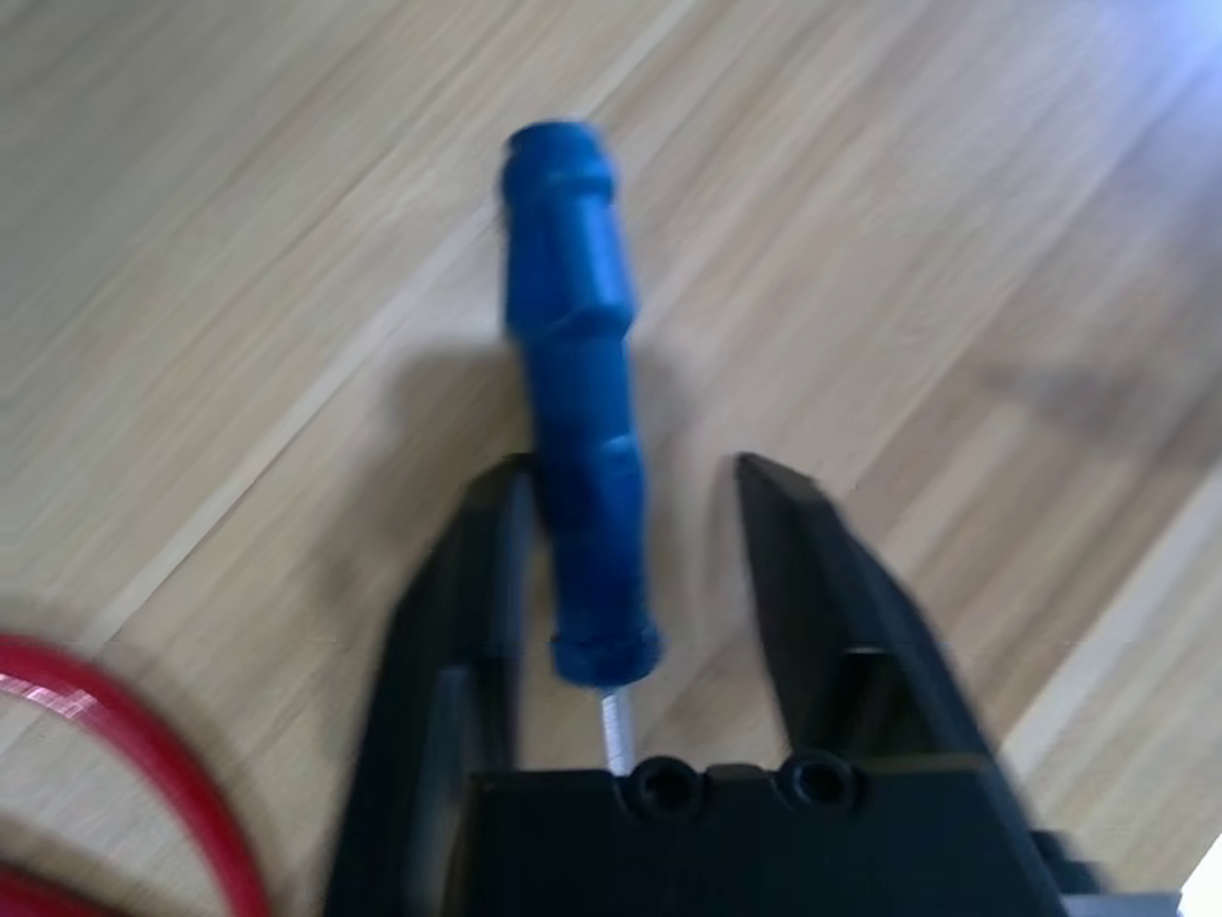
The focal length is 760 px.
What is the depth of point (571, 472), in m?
0.117
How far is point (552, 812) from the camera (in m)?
0.061
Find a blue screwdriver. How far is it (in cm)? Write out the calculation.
Position in the image: (575, 392)
Endpoints: (557, 123), (598, 691)
Apparent size = √((598 − 557)² + (691 − 123)²) = 569 px
Actual size ≈ 9.0 cm
Depth = focal length × actual size / apparent size = 760 × 9.0 / 569 = 12.0 cm
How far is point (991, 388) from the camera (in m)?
0.143
